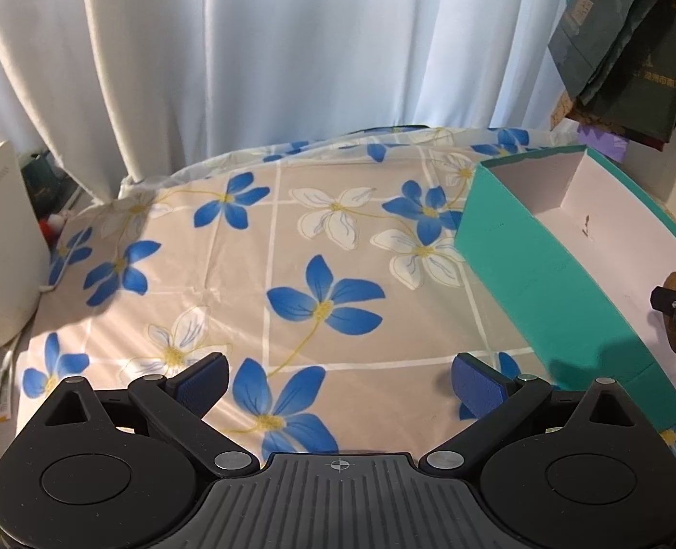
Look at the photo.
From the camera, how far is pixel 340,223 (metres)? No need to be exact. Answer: 0.41 metres
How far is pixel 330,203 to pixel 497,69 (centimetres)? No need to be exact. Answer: 40 centimetres
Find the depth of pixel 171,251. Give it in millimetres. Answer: 382 millimetres
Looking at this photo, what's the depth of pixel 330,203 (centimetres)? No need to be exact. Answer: 43 centimetres
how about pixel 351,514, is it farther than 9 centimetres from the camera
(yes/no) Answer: No
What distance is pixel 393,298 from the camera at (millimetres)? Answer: 343 millimetres
